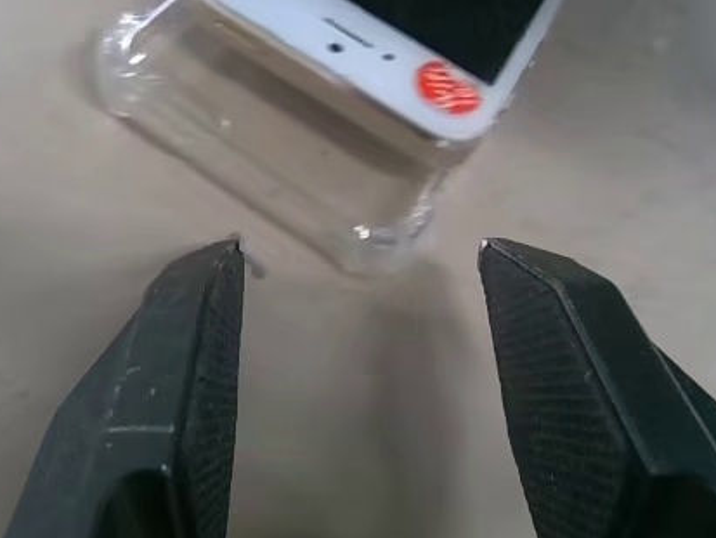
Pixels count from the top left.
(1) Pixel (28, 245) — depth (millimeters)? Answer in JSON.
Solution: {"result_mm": 95}
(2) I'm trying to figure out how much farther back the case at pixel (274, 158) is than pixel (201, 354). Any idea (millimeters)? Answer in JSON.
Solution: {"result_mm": 42}
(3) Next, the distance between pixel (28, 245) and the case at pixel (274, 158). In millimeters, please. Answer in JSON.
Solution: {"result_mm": 42}
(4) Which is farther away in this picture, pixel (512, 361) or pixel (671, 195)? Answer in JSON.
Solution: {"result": "pixel (671, 195)"}
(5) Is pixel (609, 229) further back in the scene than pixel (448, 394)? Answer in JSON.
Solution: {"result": true}
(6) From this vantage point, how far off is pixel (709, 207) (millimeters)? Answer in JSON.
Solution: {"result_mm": 142}
